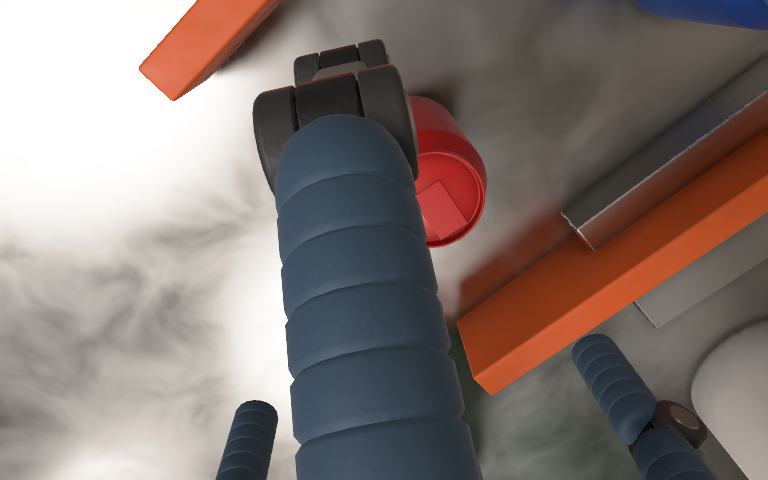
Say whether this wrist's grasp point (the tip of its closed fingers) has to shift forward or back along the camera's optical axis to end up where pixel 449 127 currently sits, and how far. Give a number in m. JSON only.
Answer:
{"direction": "forward", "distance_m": 0.054}

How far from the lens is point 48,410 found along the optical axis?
0.382 m

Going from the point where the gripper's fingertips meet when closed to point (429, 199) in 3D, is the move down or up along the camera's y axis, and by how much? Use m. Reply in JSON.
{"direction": "up", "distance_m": 0.037}

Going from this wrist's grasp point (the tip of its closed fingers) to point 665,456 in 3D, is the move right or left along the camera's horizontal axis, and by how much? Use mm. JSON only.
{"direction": "right", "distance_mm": 68}

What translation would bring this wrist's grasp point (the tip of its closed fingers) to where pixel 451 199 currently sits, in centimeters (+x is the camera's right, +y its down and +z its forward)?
(2.2, -3.7, 4.2)

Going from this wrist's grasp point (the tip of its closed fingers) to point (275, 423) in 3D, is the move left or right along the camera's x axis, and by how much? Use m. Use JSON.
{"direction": "left", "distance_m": 0.046}

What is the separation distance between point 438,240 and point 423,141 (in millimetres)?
44

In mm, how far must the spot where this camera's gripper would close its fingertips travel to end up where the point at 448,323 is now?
198

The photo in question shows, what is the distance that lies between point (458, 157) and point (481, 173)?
17 millimetres

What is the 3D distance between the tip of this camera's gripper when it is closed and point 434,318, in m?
0.127

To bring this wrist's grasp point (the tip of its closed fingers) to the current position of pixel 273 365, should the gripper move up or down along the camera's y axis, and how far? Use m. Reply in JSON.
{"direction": "down", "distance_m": 0.070}

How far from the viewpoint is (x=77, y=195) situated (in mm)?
310

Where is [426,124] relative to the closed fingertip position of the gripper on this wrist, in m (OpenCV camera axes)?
(0.012, -0.070, 0.051)

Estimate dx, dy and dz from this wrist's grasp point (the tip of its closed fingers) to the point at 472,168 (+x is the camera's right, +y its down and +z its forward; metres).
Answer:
(0.029, -0.049, 0.035)

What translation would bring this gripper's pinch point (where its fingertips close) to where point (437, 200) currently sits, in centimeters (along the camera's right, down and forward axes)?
(1.6, -3.7, 4.2)

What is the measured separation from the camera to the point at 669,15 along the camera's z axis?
0.820 feet

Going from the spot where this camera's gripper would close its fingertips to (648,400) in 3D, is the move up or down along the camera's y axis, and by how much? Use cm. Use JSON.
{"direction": "down", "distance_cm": 2.7}

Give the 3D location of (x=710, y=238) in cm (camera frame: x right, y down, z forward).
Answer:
(17.3, -0.1, 27.6)

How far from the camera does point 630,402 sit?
15.5cm

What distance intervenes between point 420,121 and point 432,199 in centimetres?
3.9
